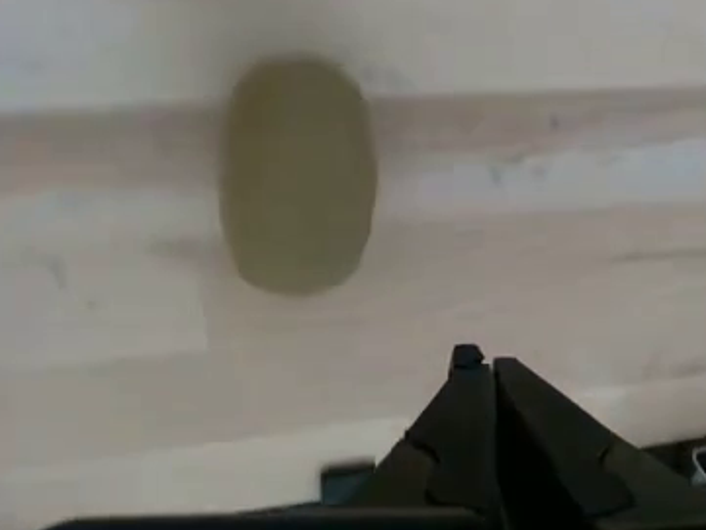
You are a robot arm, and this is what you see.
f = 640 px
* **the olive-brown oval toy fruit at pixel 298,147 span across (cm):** 5.3
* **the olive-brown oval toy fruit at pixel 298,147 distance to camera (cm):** 21.6
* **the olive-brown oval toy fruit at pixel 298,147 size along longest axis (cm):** 8.6
